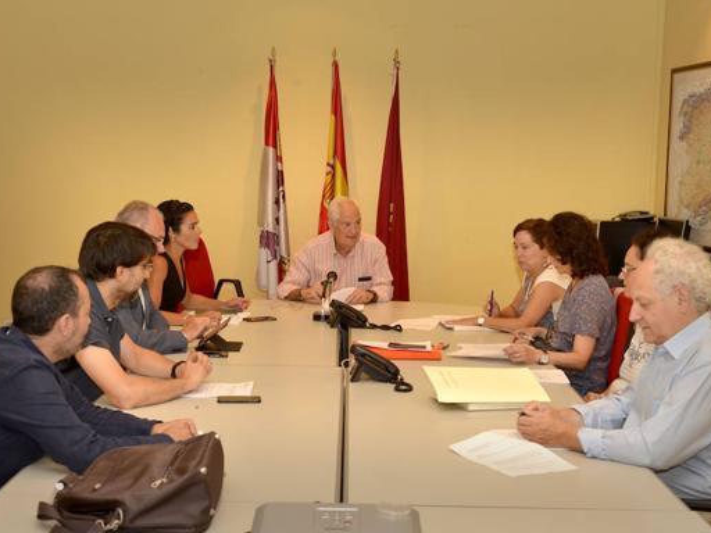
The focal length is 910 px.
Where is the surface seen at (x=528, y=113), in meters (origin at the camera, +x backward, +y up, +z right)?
(-6.68, 1.13, 1.27)

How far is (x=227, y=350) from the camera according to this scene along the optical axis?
3.95 m

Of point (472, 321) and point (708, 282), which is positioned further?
point (472, 321)

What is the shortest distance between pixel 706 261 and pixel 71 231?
5.11 meters

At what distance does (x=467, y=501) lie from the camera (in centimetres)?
218

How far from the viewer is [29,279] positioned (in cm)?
249

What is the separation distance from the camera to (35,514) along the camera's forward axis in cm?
204

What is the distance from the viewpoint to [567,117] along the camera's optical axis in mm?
6684

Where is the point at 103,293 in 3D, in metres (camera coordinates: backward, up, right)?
(-3.18, -0.09, -0.88)

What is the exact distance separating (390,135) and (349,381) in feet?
11.3

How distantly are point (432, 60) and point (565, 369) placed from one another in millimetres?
3313

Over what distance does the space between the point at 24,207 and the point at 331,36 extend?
257 cm

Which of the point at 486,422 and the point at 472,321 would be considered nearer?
the point at 486,422

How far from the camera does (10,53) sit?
256 inches

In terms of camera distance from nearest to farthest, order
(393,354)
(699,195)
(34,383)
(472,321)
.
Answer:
(34,383), (393,354), (472,321), (699,195)

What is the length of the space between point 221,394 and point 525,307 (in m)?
2.27

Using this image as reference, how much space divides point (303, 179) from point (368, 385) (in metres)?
3.60

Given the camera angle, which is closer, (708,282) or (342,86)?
(708,282)

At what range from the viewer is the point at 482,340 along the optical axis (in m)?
4.32

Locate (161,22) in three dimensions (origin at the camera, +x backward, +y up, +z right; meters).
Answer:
(-6.53, 1.75, -1.39)

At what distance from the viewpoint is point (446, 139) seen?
6.71 metres

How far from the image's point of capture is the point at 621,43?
6.63 metres

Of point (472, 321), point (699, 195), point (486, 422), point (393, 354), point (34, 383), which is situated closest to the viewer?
point (34, 383)
